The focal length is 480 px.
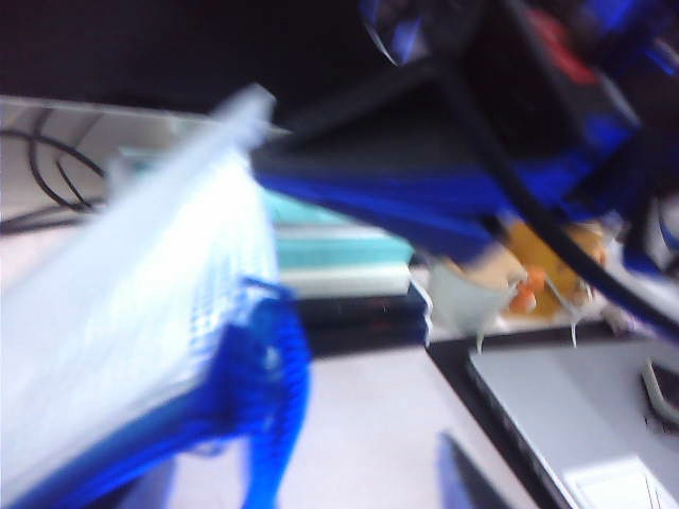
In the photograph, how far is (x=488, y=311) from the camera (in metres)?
0.515

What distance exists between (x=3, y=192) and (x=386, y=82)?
0.530 meters

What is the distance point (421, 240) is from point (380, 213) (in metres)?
0.019

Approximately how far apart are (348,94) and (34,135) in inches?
18.16

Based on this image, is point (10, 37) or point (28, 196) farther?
point (28, 196)

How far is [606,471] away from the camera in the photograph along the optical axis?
1.281 feet

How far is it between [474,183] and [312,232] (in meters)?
0.316

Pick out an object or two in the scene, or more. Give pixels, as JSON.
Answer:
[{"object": "bag", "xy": [127, 317]}]

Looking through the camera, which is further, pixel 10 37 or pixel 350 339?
pixel 350 339

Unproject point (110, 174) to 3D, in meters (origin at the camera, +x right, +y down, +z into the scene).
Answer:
(-0.212, -0.073, 0.432)

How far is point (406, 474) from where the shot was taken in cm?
36.8

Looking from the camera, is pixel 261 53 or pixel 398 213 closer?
pixel 398 213

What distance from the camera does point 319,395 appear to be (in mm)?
411

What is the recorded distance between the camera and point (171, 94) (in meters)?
0.370

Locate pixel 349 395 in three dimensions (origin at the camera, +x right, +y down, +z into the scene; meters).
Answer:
(0.001, 0.122, 0.420)

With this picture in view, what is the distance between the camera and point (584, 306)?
64.2 centimetres

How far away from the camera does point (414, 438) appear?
1.308 ft

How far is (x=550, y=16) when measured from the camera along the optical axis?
0.123 meters
